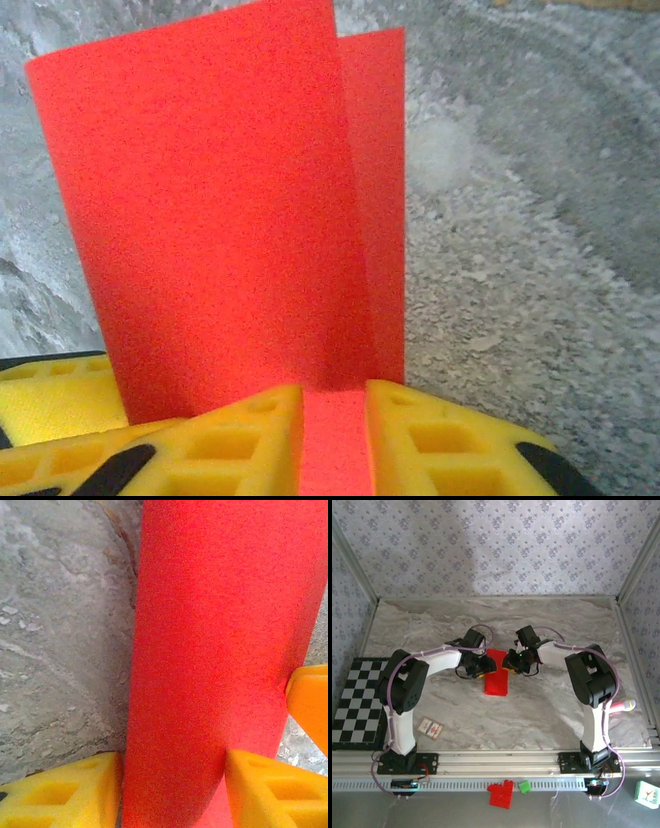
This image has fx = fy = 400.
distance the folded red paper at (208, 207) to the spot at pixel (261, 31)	4 centimetres.
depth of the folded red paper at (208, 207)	9 centimetres.
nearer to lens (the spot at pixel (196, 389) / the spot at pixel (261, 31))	The spot at pixel (261, 31).
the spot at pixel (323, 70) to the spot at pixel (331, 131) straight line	1 centimetre.
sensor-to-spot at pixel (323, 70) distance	7 centimetres.
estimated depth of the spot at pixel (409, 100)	7 centimetres.
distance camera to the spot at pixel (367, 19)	7 centimetres.
